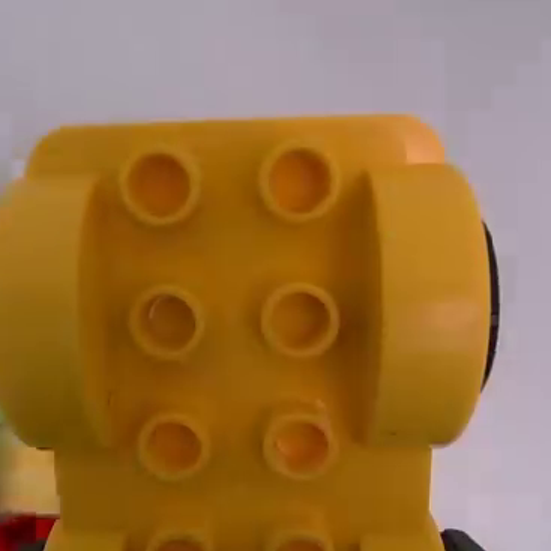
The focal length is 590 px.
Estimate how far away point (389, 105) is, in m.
0.273
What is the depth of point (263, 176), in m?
0.070
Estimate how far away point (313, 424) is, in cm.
7.5
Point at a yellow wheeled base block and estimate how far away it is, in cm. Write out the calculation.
Pixel: (236, 398)
Edges: (3, 413), (472, 413)
Span in pixels = 472 − 3 = 469 px
Physical span ≈ 5.7 cm
Distance = focal length × physical span ÷ span in pixels = 590 × 5.7 ÷ 469 = 7.2 cm
